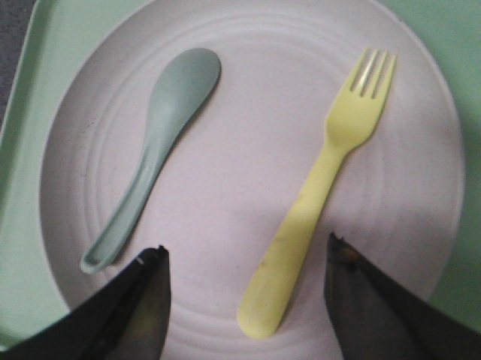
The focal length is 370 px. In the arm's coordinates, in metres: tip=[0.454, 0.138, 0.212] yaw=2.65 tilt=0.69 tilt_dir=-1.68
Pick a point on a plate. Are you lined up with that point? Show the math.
Plate: pixel (240, 172)
Where the gripper would land if lowered straight down: (291, 272)
Gap right in the picture ≈ -0.028 m
Gap up in the picture ≈ 0.056 m
Picture right, in the arm's axes = (cos(yaw), sin(yaw)) = (cos(2.65), sin(2.65)) = (-0.882, 0.472)
Picture up, in the arm's axes = (-sin(yaw), cos(yaw)) = (-0.472, -0.882)
Move = gap right × picture right + gap up × picture up = -0.028 × (-0.882, 0.472) + 0.056 × (-0.472, -0.882) = (-0.002, -0.063) m
Target = tip + move = (0.454, 0.138) + (-0.002, -0.063) = (0.452, 0.075) m
Length of the move = √((-0.002)² + (-0.063)²) = 0.063 m
Lined up (within 0.02 m)? 0.063 ≥ 0.02, so no
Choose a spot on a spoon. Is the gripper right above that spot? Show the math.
Spoon: pixel (154, 154)
Where the gripper would land if lowered straight down: (291, 272)
Gap right in the picture ≈ -0.078 m
Gap up in the picture ≈ 0.070 m
Picture right, in the arm's axes = (cos(yaw), sin(yaw)) = (cos(2.65), sin(2.65)) = (-0.882, 0.472)
Picture up, in the arm's axes = (-sin(yaw), cos(yaw)) = (-0.472, -0.882)
Move = gap right × picture right + gap up × picture up = -0.078 × (-0.882, 0.472) + 0.070 × (-0.472, -0.882) = (0.036, -0.099) m
Target = tip + move = (0.454, 0.138) + (0.036, -0.099) = (0.490, 0.039) m
Length of the move = √(0.036² + (-0.099)²) = 0.105 m
Lined up (within 0.02 m)? 0.105 ≥ 0.02, so no
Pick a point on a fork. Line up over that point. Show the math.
Fork: pixel (319, 187)
Where the gripper would land if lowered straight down: (291, 272)
Gap right in the picture ≈ 0.017 m
Gap up in the picture ≈ 0.043 m
Picture right, in the arm's axes = (cos(yaw), sin(yaw)) = (cos(2.65), sin(2.65)) = (-0.882, 0.472)
Picture up, in the arm's axes = (-sin(yaw), cos(yaw)) = (-0.472, -0.882)
Move = gap right × picture right + gap up × picture up = 0.017 × (-0.882, 0.472) + 0.043 × (-0.472, -0.882) = (-0.035, -0.030) m
Target = tip + move = (0.454, 0.138) + (-0.035, -0.030) = (0.419, 0.108) m
Length of the move = √((-0.035)² + (-0.030)²) = 0.046 m
Lined up before moving (within 0.02 m)? 0.046 ≥ 0.02, so no
